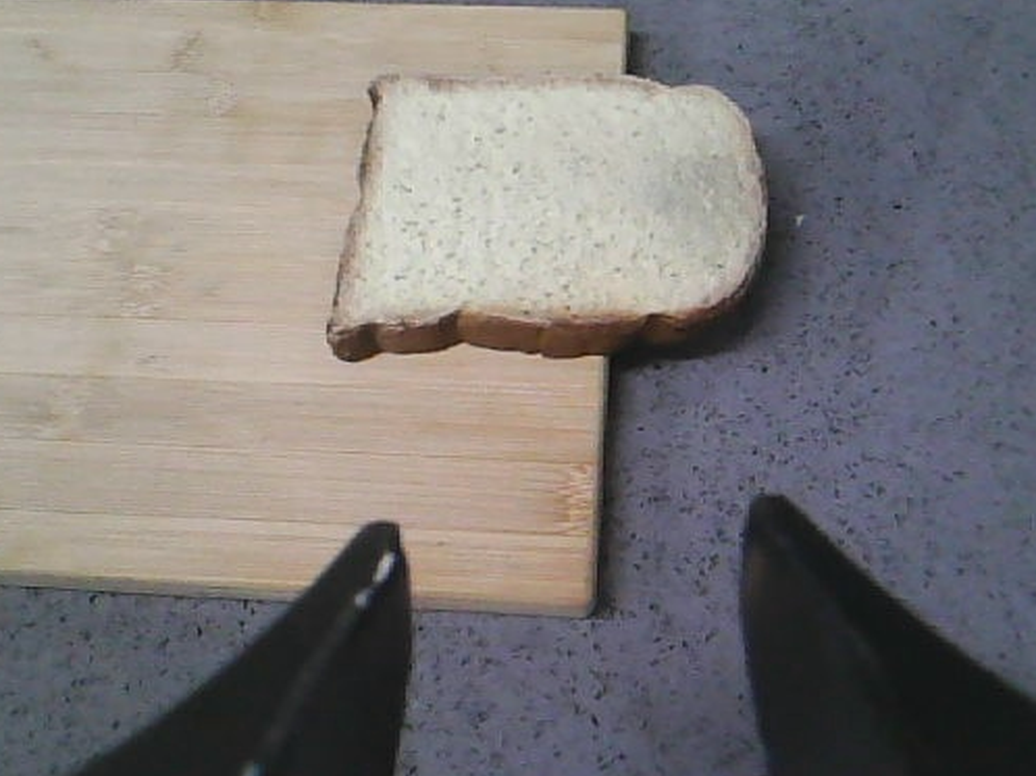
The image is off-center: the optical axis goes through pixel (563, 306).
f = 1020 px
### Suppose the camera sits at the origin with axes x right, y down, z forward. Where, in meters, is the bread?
(0.000, -0.029, 0.336)

